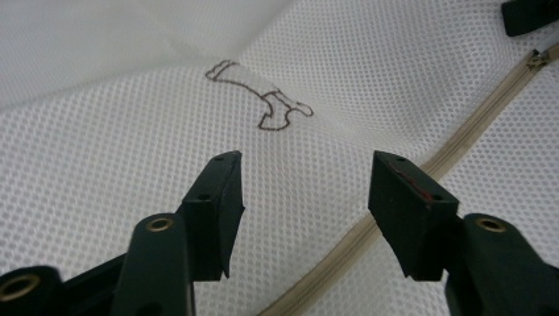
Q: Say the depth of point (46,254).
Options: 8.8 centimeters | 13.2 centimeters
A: 13.2 centimeters
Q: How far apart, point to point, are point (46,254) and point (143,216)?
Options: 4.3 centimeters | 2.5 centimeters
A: 4.3 centimeters
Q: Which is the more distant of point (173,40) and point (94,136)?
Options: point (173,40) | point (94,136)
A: point (173,40)
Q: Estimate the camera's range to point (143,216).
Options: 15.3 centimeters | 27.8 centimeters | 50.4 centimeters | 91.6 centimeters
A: 15.3 centimeters
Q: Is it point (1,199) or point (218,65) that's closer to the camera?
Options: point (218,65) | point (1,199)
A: point (1,199)
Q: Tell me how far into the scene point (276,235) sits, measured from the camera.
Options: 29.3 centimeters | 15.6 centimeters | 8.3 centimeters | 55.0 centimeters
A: 15.6 centimeters
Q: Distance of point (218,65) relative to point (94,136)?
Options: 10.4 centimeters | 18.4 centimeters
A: 10.4 centimeters
